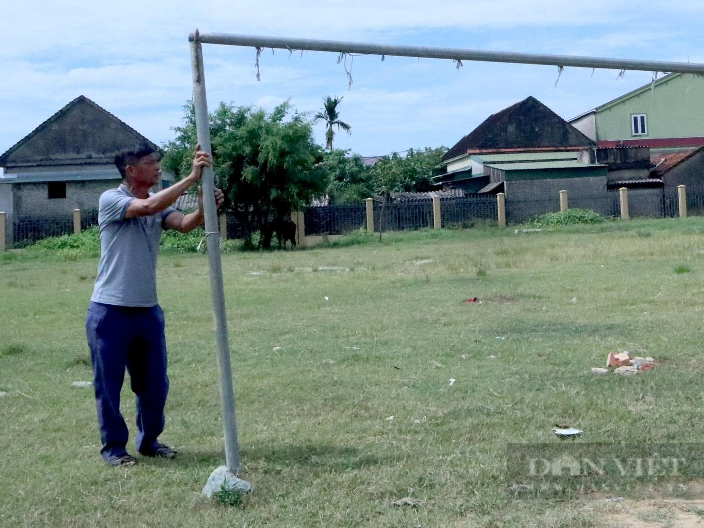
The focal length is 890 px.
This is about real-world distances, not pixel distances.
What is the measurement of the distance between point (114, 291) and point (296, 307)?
24.2 feet

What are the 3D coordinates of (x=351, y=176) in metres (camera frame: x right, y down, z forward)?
(-0.02, -4.91, 49.45)

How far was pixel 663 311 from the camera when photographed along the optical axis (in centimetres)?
990

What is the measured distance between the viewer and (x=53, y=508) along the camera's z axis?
4.33 m

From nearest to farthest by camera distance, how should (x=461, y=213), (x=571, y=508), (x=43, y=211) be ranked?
(x=571, y=508) < (x=461, y=213) < (x=43, y=211)

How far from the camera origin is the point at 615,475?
4.44m

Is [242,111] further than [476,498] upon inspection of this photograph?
Yes

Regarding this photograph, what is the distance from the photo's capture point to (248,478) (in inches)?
181

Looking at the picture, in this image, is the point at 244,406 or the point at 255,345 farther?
the point at 255,345

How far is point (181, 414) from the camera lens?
6.19m

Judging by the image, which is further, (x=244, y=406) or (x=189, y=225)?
(x=244, y=406)

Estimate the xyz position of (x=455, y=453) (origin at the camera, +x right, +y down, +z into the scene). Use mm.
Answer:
(568, 1042, 4886)

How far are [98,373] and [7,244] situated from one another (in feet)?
101

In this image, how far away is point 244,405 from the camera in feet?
20.9

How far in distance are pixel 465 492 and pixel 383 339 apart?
4674 millimetres

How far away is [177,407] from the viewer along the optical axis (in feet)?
21.1

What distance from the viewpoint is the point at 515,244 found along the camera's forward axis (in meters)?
22.8

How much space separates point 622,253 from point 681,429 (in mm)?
13517

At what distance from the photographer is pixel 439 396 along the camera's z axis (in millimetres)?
6277

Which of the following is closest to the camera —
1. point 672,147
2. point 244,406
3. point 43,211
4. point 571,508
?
point 571,508

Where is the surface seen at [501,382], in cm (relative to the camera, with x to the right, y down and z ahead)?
(112, 89, 661)

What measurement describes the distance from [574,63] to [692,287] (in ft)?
24.9

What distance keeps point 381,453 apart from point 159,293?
10.2 m
